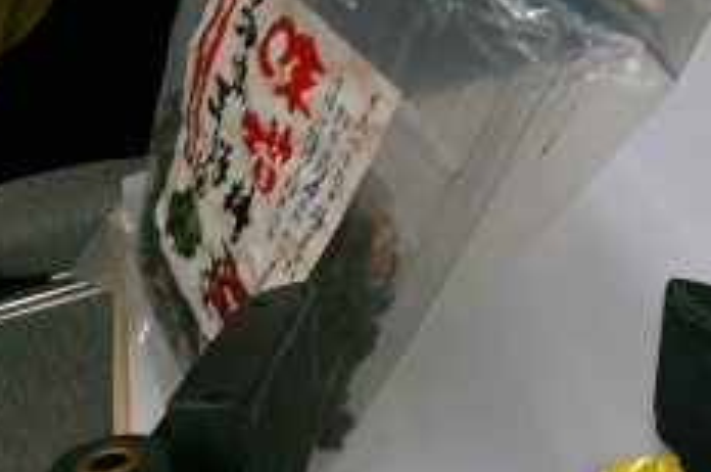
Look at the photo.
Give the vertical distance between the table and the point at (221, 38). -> Its height is 5.4 inches.
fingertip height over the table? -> The tips are 6.4 inches up.
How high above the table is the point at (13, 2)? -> Its height is 4.8 inches.
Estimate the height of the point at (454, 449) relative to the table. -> It's 0.0 inches up.
